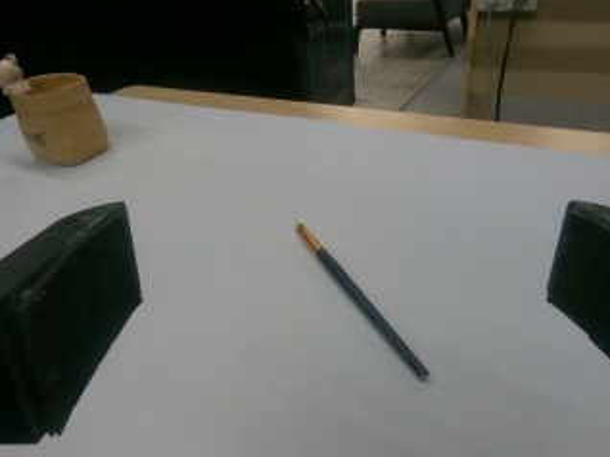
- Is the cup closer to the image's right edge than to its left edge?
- No.
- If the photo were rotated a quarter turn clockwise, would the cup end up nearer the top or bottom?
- Top.
